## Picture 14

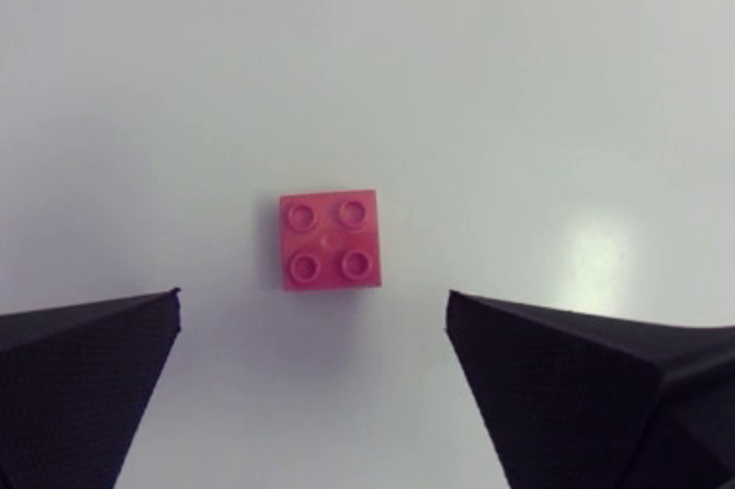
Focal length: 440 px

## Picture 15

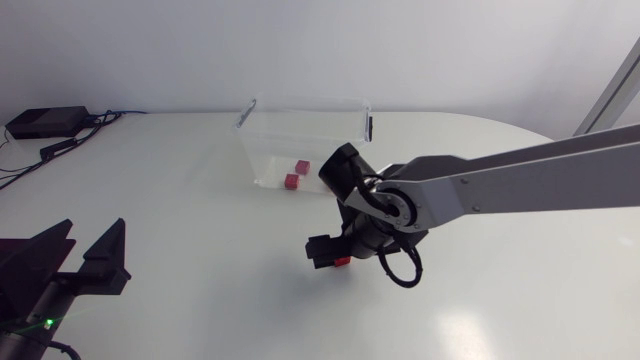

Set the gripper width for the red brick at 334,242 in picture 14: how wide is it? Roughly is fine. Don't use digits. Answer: Three centimetres
